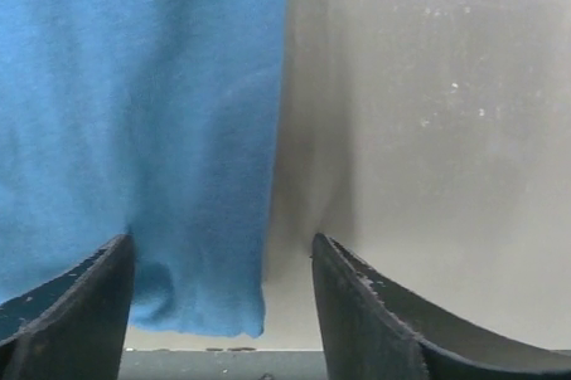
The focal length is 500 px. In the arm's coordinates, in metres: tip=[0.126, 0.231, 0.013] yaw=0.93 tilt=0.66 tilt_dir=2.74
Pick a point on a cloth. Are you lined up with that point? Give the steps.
Cloth: at (57, 42)
Where the gripper would land if it went straight down: (224, 242)
Error right in the picture ≈ -0.046 m
Error up in the picture ≈ 0.059 m
Picture right, in the arm's axes = (cos(yaw), sin(yaw)) = (cos(0.93), sin(0.93)) = (0.598, 0.802)
Picture up, in the arm's axes = (-sin(yaw), cos(yaw)) = (-0.802, 0.598)
Move = error right · picture right + error up · picture up = -0.046 · (0.598, 0.802) + 0.059 · (-0.802, 0.598) = (-0.075, -0.002) m
Goal = tip + move = (0.126, 0.231) + (-0.075, -0.002) = (0.051, 0.229) m
Length of the move = √((-0.075)² + (-0.002)²) = 0.075 m
Lined up (within 0.02 m)? 0.075 ≥ 0.02, so no
